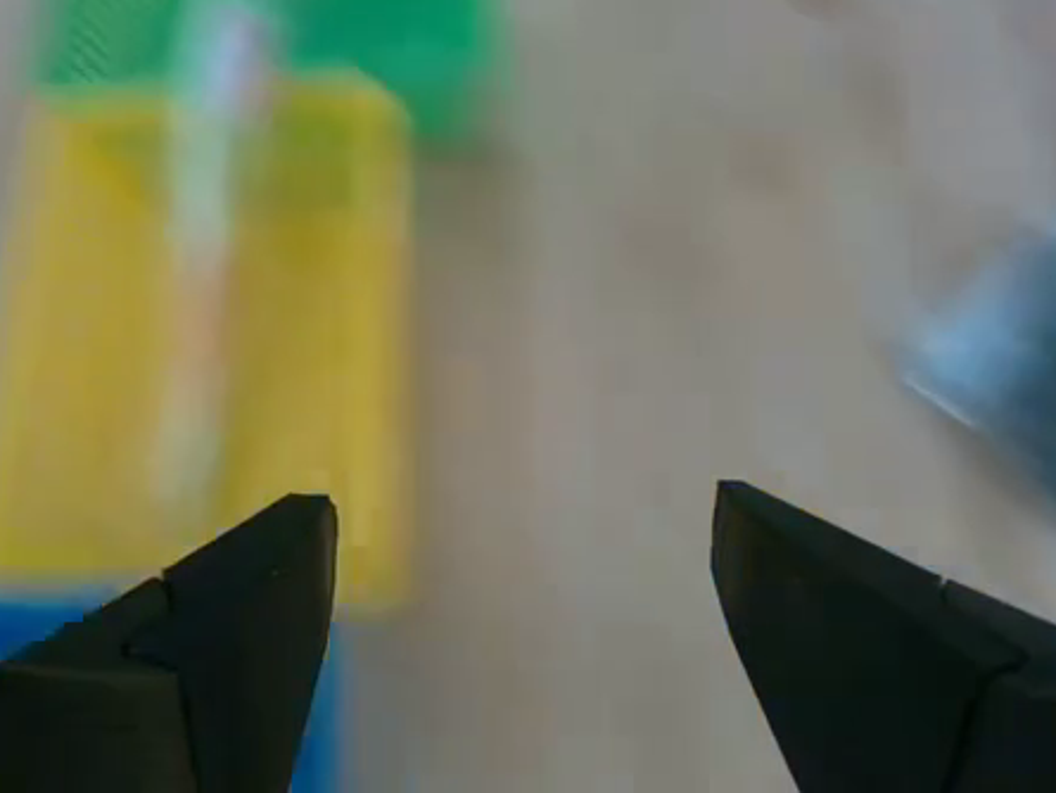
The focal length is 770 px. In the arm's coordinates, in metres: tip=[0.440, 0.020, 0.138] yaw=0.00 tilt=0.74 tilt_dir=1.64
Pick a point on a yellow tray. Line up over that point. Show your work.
Yellow tray: at (60, 518)
Spot straight below the gripper: (515, 607)
Error right in the picture ≈ -0.135 m
Error up in the picture ≈ 0.023 m
Picture right, in the arm's axes = (cos(yaw), sin(yaw)) = (cos(0.00), sin(0.00)) = (1.000, 0.000)
Picture up, in the arm's axes = (-sin(yaw), cos(yaw)) = (0.000, 1.000)
Move = error right × picture right + error up × picture up = -0.135 × (1.000, 0.000) + 0.023 × (0.000, 1.000) = (-0.135, 0.023) m
New position = tip + move = (0.440, 0.020) + (-0.135, 0.023) = (0.305, 0.043) m
Distance to move = √((-0.135)² + 0.023²) = 0.137 m
Lined up to begin with (within 0.02 m)? 0.137 ≥ 0.02, so no
